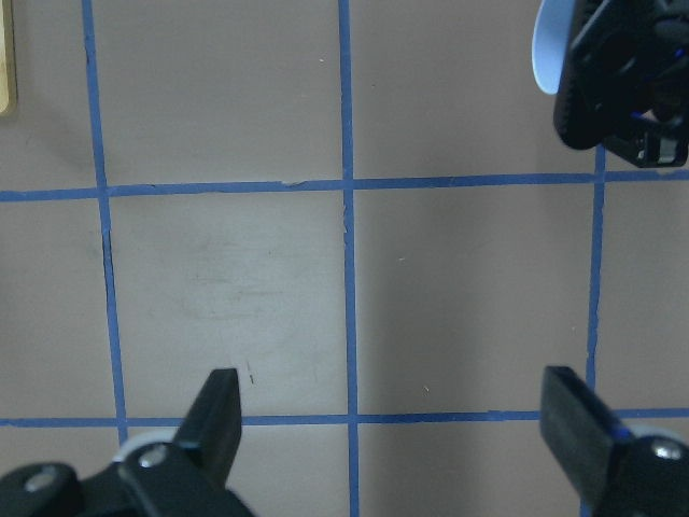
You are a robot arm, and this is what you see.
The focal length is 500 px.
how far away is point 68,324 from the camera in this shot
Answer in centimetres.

Looks like 50.7 centimetres.

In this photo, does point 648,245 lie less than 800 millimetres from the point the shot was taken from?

Yes

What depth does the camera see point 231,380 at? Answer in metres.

It's 0.136 metres away.

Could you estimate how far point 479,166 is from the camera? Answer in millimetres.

Estimated at 478 millimetres.

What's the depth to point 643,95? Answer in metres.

Approximately 0.243 metres.

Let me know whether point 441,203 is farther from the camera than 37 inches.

No

